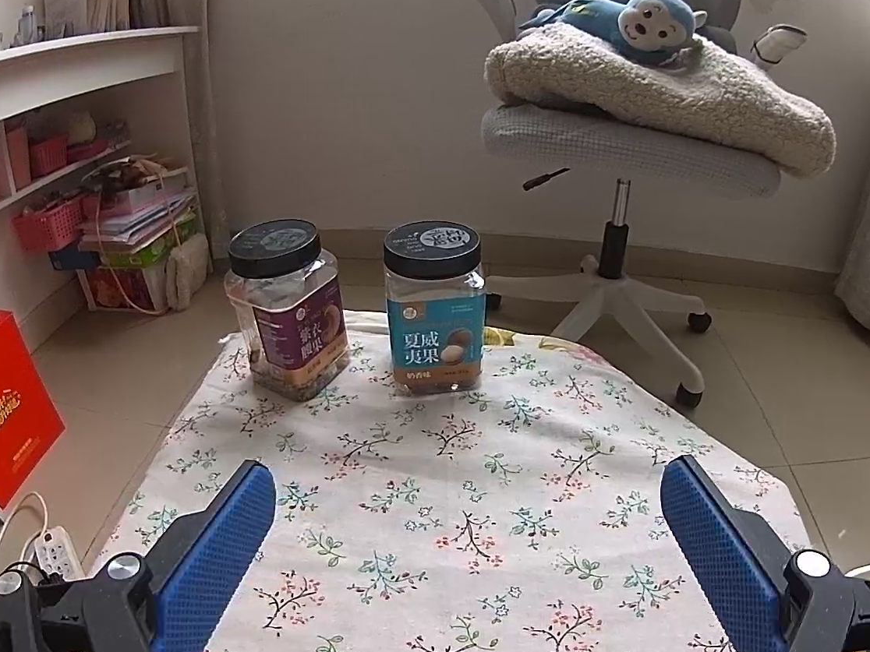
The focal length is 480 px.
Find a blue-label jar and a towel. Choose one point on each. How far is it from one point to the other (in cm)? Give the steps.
Blue-label jar: pixel (436, 289), depth ≈ 43.4 cm
Towel: pixel (709, 95), depth ≈ 54.4 cm
Difference across the image ≈ 46.1 cm
Depth difference = 54.4 - 43.4 = 11.0 cm
Straight-line distance = sqrt(difference across the image^2 + depth difference^2) = sqrt(46.1^2 + 11.0^2) = 47.4 cm
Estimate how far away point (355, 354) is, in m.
0.55
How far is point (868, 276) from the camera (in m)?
1.05
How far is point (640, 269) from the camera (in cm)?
137.3
